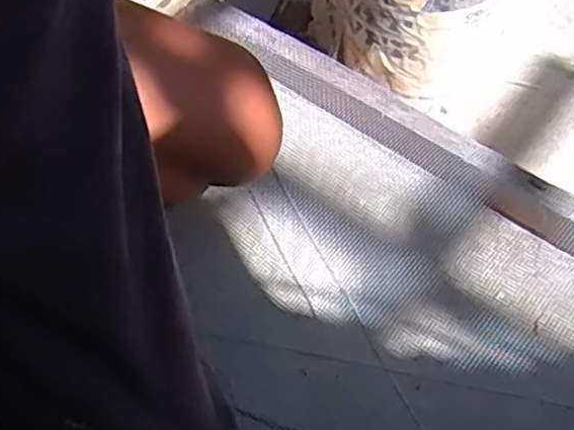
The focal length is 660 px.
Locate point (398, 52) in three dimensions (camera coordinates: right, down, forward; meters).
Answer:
(0.108, -0.158, 0.636)

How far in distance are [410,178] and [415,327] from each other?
16.6 centimetres

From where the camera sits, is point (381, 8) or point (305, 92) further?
point (305, 92)

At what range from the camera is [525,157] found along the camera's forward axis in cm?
65.6

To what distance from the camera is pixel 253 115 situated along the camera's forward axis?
503 mm

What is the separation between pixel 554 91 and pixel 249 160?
378 mm

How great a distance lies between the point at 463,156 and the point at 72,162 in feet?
1.54

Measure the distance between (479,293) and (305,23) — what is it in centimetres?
37.7

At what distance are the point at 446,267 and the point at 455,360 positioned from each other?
0.296 feet

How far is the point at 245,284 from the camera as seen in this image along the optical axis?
0.61 m

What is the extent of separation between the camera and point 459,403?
20.80 inches

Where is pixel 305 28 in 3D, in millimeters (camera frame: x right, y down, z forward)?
(22, -218, 769)

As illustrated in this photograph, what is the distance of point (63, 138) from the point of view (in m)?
0.20

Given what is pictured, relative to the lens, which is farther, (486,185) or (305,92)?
(305,92)

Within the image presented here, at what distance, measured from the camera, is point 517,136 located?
670 mm

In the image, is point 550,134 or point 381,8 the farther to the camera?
point 550,134

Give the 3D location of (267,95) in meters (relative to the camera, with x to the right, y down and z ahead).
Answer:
(-0.015, -0.094, 0.517)

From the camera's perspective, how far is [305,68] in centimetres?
68.3

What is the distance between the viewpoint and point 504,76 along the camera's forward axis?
2.354ft

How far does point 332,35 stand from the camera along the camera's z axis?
0.74 meters

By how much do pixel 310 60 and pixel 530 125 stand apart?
23.9cm
